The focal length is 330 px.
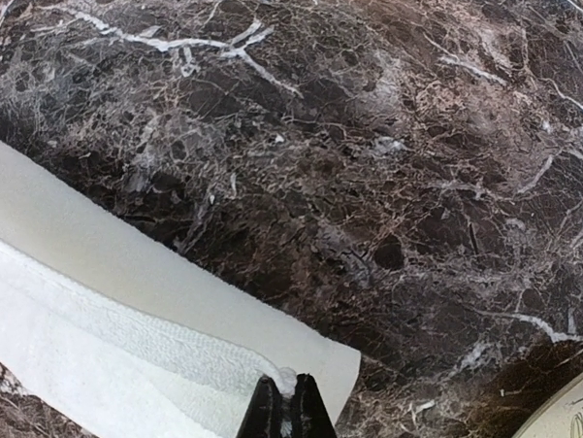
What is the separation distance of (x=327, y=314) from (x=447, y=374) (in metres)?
0.078

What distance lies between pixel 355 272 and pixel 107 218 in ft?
0.419

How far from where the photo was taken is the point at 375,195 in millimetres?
161

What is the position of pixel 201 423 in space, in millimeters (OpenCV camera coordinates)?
(-44, 101, 138)

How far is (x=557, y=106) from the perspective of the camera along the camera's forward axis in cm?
16.8

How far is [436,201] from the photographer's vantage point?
16.1 centimetres

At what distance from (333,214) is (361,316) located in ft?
0.171

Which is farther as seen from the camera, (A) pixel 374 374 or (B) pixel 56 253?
(A) pixel 374 374

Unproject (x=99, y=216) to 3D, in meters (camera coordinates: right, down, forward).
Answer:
(-0.098, -0.002, 0.151)

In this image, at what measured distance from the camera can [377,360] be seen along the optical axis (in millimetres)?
154

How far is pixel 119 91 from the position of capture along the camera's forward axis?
0.543ft

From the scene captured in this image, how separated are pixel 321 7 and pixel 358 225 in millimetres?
131

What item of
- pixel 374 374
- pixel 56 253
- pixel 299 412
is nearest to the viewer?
pixel 299 412

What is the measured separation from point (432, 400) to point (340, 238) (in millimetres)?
104

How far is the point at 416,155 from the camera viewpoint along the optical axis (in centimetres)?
16.3

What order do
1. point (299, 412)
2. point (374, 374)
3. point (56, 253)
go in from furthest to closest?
point (374, 374) > point (56, 253) > point (299, 412)

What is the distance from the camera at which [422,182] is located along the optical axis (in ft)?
0.533

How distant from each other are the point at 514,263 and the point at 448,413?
92mm

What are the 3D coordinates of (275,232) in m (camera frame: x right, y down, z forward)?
(-0.008, 0.007, 0.160)

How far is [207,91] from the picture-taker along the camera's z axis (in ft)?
0.543

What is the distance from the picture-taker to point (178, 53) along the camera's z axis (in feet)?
0.550

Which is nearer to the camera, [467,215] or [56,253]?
[56,253]
